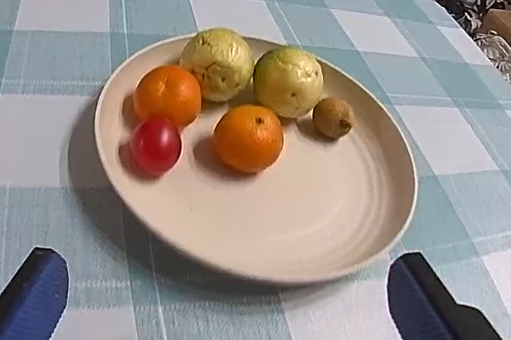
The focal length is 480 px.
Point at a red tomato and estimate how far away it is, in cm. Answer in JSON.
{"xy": [156, 139], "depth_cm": 29.9}
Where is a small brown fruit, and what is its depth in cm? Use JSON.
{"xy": [332, 114], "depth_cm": 36.5}
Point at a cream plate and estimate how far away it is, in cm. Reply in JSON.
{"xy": [332, 205], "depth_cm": 32.5}
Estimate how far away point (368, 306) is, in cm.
27.4
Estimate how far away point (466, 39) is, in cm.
62.1
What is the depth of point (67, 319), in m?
0.23
